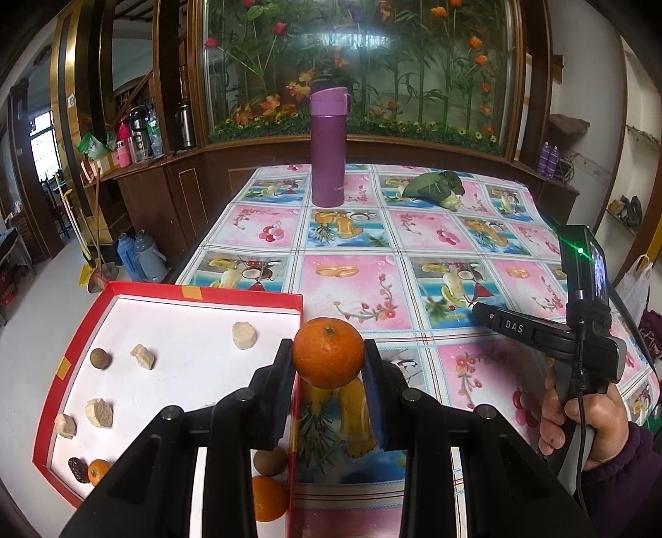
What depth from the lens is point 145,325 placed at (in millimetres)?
232

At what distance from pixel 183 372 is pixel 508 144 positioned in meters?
1.729

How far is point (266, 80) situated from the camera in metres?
0.998

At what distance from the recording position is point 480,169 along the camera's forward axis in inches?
45.69

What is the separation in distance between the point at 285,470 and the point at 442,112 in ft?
5.184

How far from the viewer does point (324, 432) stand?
0.178 meters

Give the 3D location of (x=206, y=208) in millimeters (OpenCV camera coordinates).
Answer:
(-744, -438, 1397)

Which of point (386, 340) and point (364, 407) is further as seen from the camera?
point (386, 340)

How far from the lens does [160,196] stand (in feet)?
3.907

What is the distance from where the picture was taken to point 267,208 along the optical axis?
461mm

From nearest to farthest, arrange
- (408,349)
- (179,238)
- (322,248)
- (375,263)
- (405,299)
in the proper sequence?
(408,349)
(405,299)
(375,263)
(322,248)
(179,238)

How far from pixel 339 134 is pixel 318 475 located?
457 millimetres

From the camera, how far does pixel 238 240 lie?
1.231 feet

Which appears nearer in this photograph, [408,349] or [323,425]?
[323,425]

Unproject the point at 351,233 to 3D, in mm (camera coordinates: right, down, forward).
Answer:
(37, -74, 397)

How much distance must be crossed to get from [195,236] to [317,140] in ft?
4.406

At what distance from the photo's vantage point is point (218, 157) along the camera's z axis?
47.49 inches

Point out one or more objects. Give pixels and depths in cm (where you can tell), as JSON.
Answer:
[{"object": "orange", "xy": [269, 497]}, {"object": "brown longan", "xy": [100, 358]}, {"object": "leafy vegetable", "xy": [435, 186], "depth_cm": 47.2}, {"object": "red box", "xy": [207, 292], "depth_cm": 25.1}, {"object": "dark date", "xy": [77, 469]}, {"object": "purple flask", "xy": [329, 149], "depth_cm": 39.7}]
